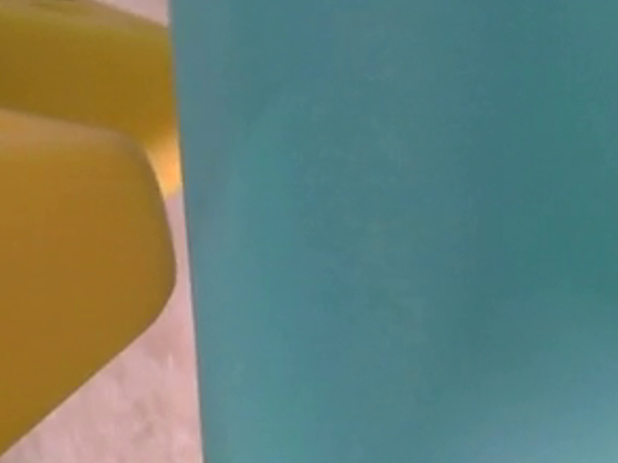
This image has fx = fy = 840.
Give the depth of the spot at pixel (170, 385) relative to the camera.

The camera sees the spot at pixel (170, 385) at a depth of 25 cm.

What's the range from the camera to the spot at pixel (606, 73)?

From where the picture was taken, the spot at pixel (606, 73) is about 13 cm away.

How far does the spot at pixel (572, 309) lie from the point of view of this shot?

Along the camera's viewing axis, the spot at pixel (572, 309) is 13 cm out.

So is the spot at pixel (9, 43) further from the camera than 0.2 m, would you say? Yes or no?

No

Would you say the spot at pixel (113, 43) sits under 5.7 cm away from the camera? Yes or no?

No

